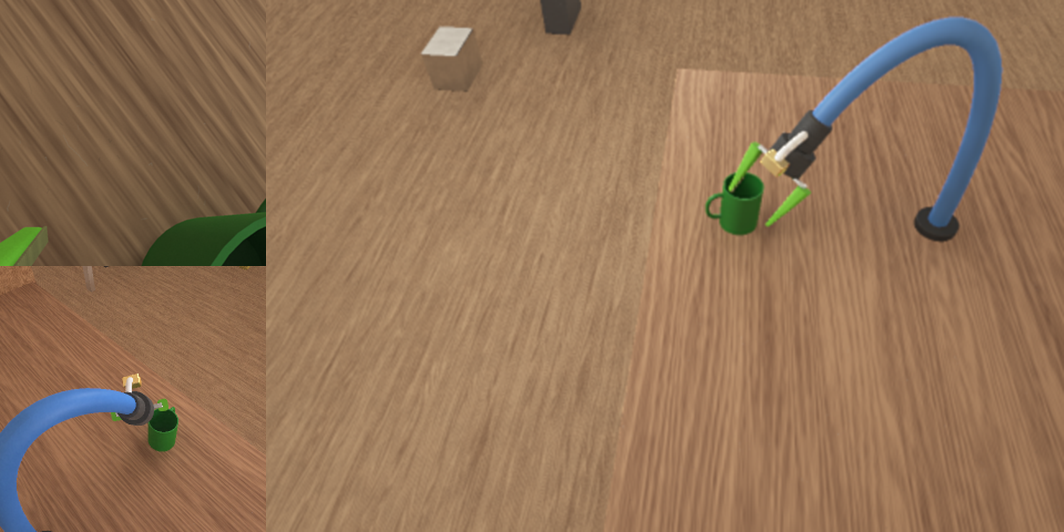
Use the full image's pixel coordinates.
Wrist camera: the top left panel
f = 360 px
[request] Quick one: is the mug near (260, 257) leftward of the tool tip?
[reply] nope
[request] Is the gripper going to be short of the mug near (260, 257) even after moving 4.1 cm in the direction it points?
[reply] yep
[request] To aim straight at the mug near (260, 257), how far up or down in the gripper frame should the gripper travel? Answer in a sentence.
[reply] To line the gripper up with the mug near (260, 257) in its own frame, it must move 6.6 cm down.
